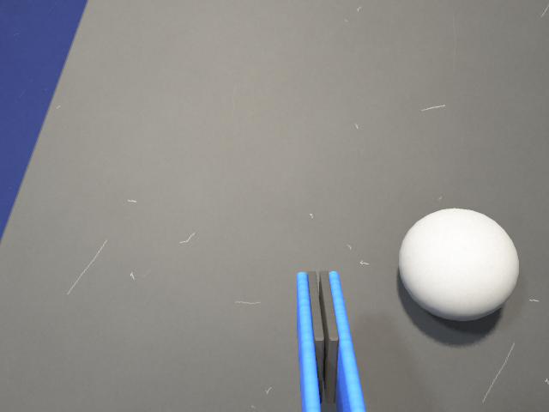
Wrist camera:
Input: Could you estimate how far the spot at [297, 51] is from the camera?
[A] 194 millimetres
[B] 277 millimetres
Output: [A] 194 millimetres
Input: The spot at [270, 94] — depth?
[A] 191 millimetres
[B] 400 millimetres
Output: [A] 191 millimetres
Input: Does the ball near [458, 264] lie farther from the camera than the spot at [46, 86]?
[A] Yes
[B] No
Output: [B] No
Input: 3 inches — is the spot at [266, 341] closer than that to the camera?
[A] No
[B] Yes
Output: [A] No
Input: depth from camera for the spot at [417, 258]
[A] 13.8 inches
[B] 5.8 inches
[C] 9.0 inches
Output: [B] 5.8 inches
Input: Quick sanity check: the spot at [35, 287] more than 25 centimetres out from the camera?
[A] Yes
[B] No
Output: [B] No
